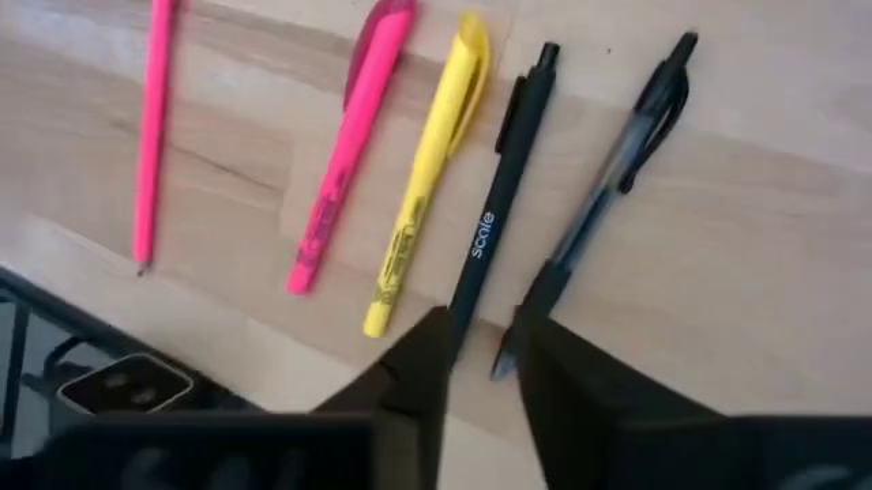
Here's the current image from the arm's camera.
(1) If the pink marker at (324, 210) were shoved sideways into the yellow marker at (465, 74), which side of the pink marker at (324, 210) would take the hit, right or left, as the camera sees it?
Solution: right
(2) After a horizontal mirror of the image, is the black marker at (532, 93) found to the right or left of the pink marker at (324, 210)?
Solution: left
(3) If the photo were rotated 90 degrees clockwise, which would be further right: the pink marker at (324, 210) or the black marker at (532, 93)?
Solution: the black marker
